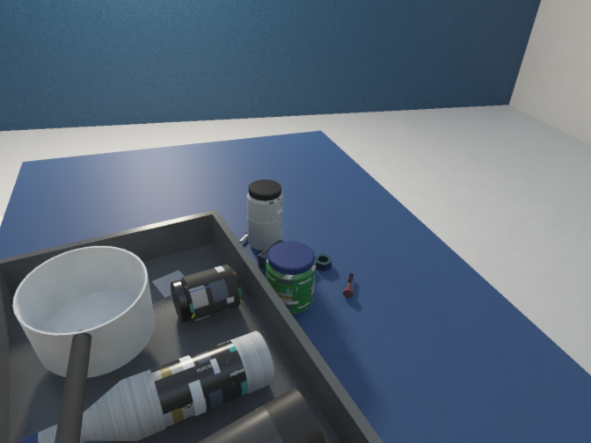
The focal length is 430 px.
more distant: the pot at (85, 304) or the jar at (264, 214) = jar
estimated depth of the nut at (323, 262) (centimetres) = 87
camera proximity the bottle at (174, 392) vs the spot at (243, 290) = bottle at (174, 392)
